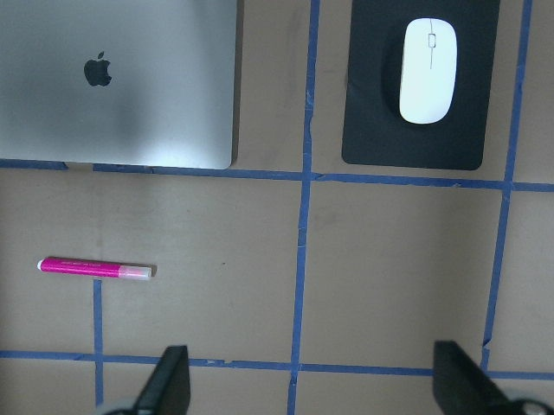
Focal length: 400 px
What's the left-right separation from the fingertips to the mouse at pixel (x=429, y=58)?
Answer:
Right 5.9 inches.
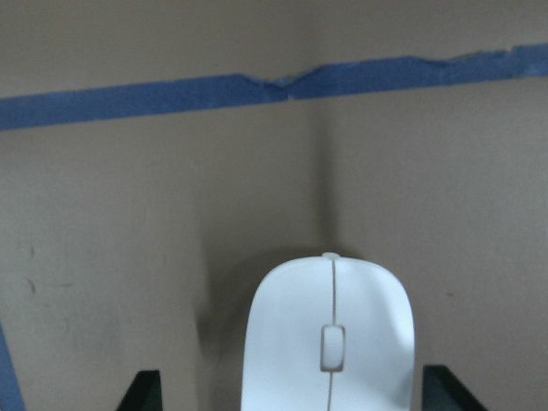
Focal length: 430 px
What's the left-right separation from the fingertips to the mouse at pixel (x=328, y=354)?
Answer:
Right 0.5 inches.
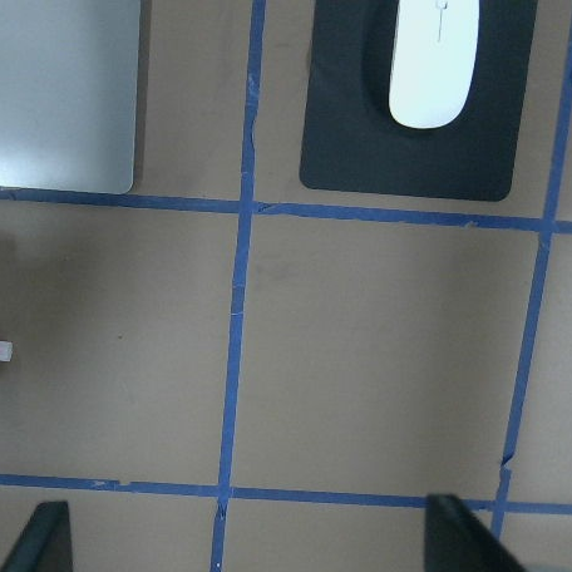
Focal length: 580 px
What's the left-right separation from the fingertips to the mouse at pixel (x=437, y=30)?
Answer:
Right 6.1 inches.
